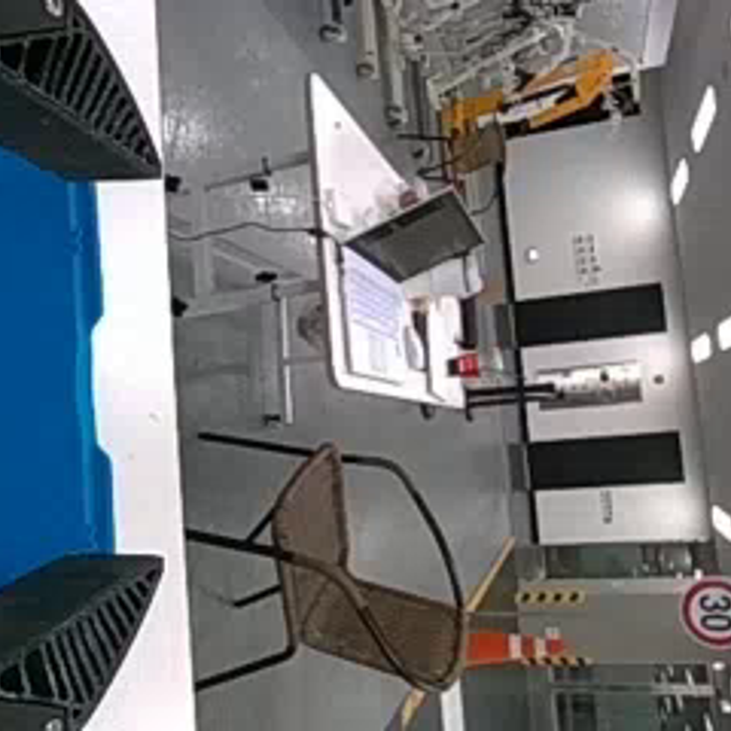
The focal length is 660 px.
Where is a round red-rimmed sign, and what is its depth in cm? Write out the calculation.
Pixel: (717, 610)
Endpoints: (718, 580), (718, 647)
Span in pixels = 647 − 580 = 67 px
Physical span ≈ 45.8 cm
Distance from the camera = focal length × physical span / span in pixels = 660 × 45.8 / 67 = 451.2 cm
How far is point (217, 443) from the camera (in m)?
2.087
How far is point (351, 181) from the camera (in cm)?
137.4
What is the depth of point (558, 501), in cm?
928.0
